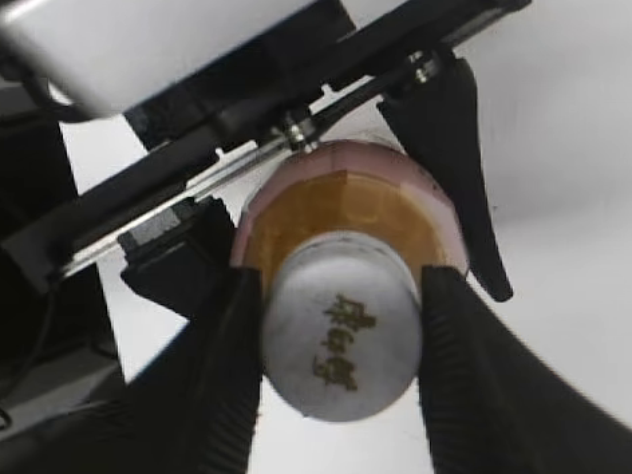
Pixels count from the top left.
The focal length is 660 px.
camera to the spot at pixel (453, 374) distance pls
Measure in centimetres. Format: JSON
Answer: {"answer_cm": 9.3}
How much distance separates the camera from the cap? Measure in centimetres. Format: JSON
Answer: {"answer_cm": 11.7}
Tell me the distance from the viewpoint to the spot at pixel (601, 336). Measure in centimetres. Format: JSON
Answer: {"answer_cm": 33.2}
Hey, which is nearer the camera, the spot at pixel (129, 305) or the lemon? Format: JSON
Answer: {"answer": null}
